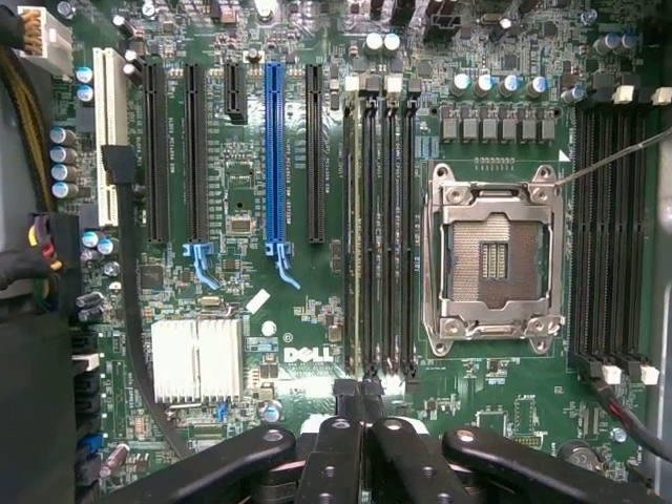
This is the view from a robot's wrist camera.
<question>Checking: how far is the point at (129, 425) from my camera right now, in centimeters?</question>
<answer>roughly 22.3 cm</answer>
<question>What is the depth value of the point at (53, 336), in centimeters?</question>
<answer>roughly 18.3 cm</answer>
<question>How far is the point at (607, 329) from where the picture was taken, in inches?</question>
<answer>roughly 8.9 in</answer>
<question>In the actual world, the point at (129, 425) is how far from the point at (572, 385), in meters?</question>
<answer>roughly 0.246 m</answer>
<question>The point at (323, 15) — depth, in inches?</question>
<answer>roughly 8.4 in</answer>
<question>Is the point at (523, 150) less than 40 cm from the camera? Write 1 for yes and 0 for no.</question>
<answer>1</answer>
